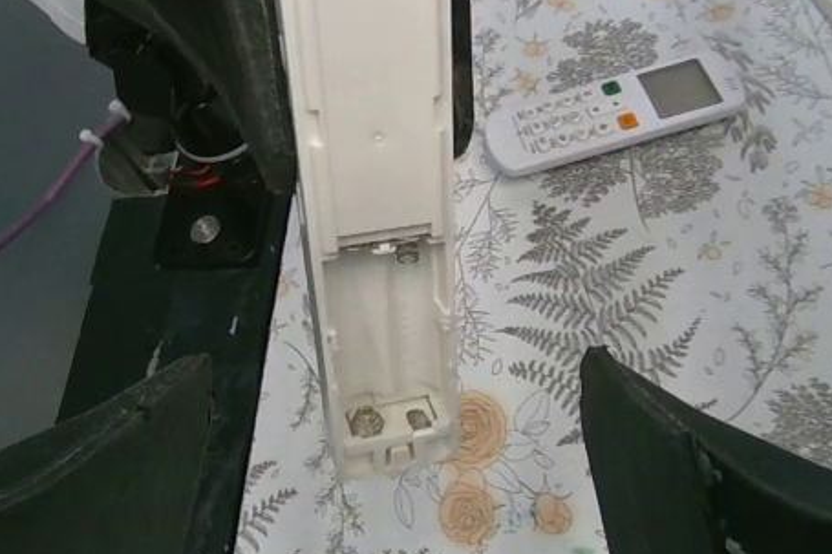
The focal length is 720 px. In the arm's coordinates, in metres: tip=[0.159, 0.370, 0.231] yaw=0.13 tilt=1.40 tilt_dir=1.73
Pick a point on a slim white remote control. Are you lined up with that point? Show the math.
Slim white remote control: at (692, 92)
Spot straight below the gripper: (403, 385)
Offset right in the picture ≈ 0.131 m
Offset up in the picture ≈ 0.235 m
Picture right, in the arm's axes = (cos(yaw), sin(yaw)) = (cos(0.13), sin(0.13)) = (0.992, 0.130)
Picture up, in the arm's axes = (-sin(yaw), cos(yaw)) = (-0.130, 0.992)
Move = offset right × picture right + offset up × picture up = 0.131 × (0.992, 0.130) + 0.235 × (-0.130, 0.992) = (0.099, 0.250) m
Goal = tip + move = (0.159, 0.370) + (0.099, 0.250) = (0.258, 0.620) m
Distance to move = √(0.099² + 0.250²) = 0.269 m
Lined up (within 0.02 m)? 0.269 ≥ 0.02, so no
